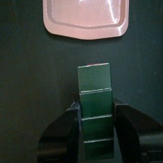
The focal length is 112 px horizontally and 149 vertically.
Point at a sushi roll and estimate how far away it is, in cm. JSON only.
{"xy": [94, 79], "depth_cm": 10.7}
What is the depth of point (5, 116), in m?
0.19
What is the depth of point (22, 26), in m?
0.19
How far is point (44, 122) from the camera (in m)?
0.20
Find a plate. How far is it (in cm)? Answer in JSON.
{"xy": [86, 18], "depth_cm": 19.9}
